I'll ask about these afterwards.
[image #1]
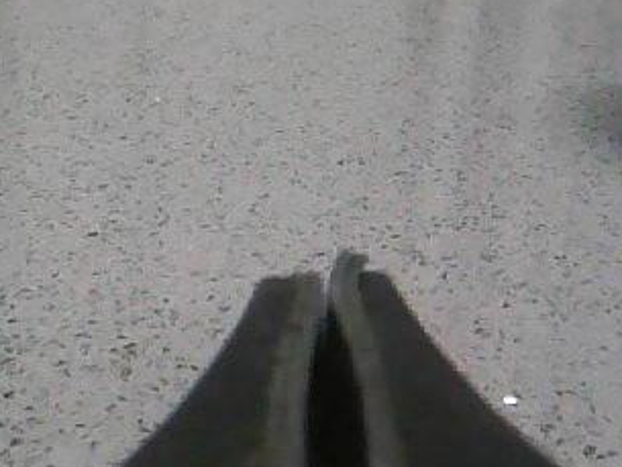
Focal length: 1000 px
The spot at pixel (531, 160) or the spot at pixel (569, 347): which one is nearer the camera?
the spot at pixel (569, 347)
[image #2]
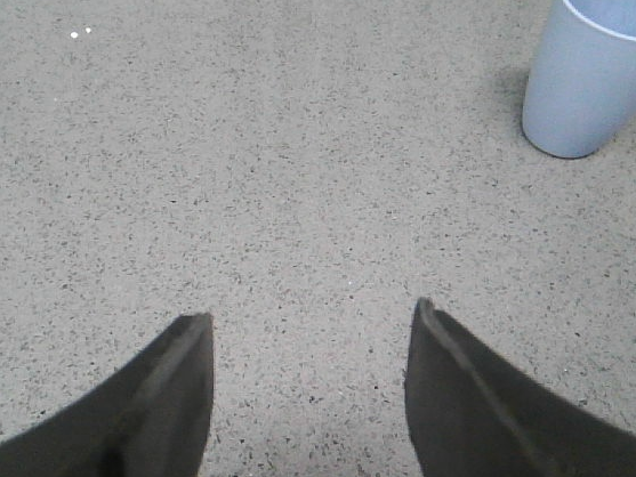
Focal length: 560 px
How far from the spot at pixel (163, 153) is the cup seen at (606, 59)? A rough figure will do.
274 millimetres
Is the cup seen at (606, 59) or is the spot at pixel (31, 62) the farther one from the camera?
the spot at pixel (31, 62)
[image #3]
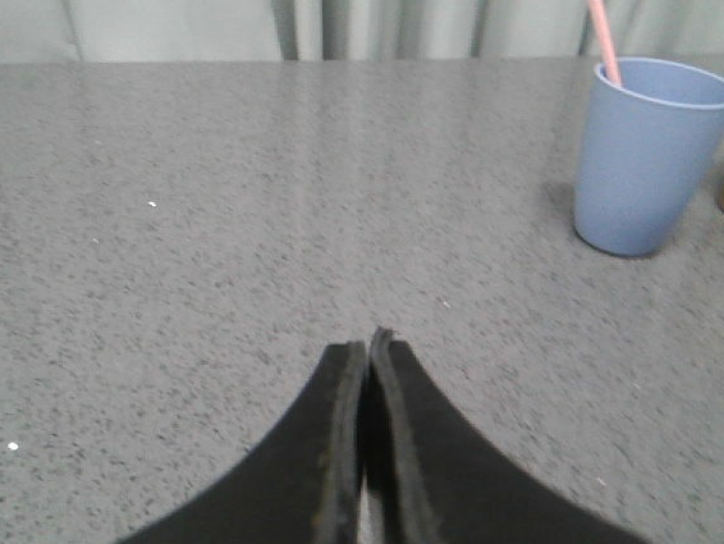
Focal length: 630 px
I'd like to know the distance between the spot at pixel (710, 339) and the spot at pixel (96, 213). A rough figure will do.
366 millimetres
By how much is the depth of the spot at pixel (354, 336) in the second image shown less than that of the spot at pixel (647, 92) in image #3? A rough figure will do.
81 millimetres
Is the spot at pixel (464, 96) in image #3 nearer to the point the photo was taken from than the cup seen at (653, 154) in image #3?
no
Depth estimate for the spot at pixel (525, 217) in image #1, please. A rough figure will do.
311 millimetres
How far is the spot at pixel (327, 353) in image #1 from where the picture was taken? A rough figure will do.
112 millimetres
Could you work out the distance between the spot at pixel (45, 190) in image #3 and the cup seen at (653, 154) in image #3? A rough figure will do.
376 millimetres
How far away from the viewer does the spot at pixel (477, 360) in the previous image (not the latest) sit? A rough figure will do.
94 millimetres
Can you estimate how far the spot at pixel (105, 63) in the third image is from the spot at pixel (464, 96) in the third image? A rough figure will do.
353 millimetres
